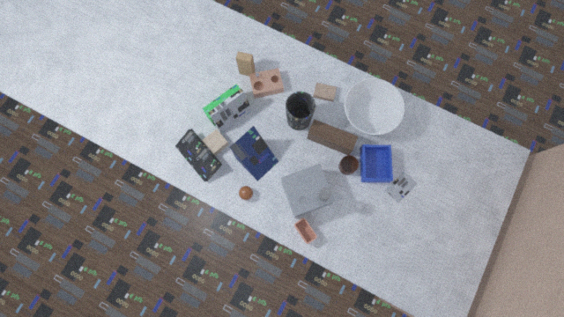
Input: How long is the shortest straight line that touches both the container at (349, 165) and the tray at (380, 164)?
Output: 0.5 inches
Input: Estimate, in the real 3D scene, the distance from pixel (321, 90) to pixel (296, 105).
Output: 3.9 inches
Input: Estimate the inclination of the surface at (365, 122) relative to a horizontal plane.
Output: 0°
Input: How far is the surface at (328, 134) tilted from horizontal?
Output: 1°
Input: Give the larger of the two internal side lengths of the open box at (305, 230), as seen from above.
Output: 2.4 inches
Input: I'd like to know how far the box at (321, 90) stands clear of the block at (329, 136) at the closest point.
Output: 3.7 inches
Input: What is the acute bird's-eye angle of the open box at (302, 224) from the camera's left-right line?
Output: 56°
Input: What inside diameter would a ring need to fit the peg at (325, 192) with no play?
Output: 1.3 inches
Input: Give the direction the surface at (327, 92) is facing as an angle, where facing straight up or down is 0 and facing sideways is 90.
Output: 0°
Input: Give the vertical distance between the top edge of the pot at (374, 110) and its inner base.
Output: 3.1 inches
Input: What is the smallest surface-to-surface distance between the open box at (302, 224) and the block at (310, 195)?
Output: 0.4 inches
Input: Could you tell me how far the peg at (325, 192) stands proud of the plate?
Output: 1.9 inches
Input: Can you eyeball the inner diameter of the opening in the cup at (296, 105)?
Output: 3.1 inches
